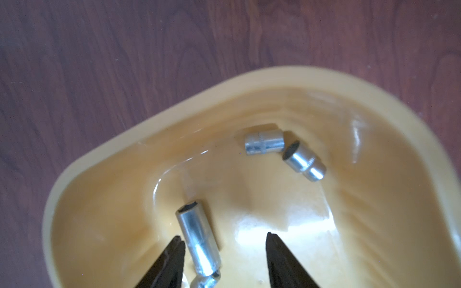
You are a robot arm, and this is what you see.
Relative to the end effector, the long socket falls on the left.
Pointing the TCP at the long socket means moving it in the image down.
